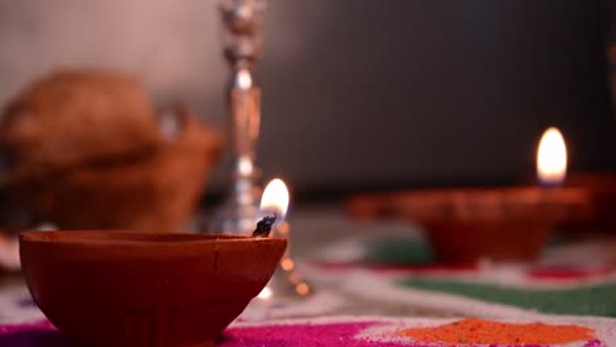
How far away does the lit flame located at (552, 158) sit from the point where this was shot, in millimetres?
About 595 mm from the camera.
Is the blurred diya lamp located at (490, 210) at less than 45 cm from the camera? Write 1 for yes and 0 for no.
0
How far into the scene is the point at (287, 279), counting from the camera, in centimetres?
55.6 cm from the camera.
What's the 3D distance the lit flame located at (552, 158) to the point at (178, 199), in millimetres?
Just about 216 mm.
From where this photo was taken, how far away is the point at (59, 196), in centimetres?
It's about 69.0 cm away.
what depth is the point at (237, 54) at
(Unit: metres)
0.557 m, roughly.
